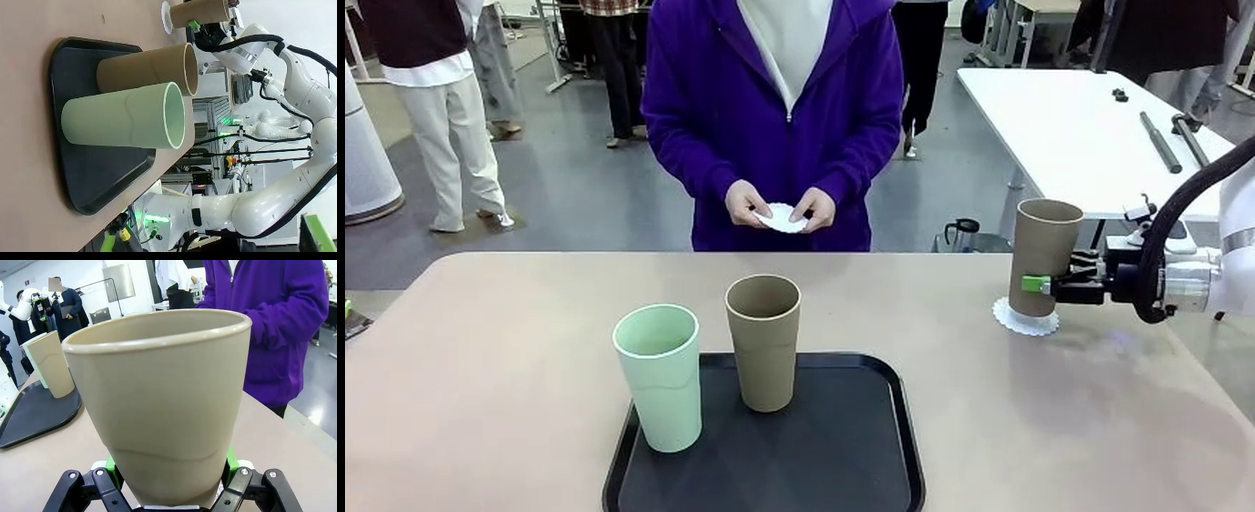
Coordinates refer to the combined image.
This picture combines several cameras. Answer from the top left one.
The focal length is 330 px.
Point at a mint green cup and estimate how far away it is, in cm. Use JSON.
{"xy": [124, 120], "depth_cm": 39.2}
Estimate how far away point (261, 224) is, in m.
0.905
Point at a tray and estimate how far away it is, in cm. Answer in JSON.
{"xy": [78, 177], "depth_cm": 45.4}
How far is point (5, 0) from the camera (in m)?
0.310
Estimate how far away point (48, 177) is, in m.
0.388
